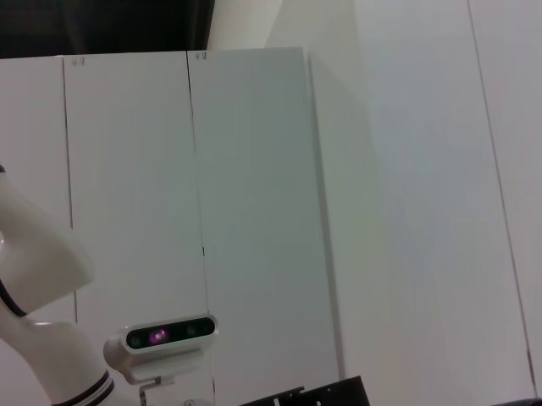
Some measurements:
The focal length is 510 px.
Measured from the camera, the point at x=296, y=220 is 149 cm away.
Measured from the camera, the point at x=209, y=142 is 150 cm away.
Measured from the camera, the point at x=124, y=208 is 145 cm away.
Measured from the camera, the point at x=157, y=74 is 150 cm away.
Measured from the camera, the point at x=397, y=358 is 111 cm away.
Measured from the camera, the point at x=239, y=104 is 151 cm away.
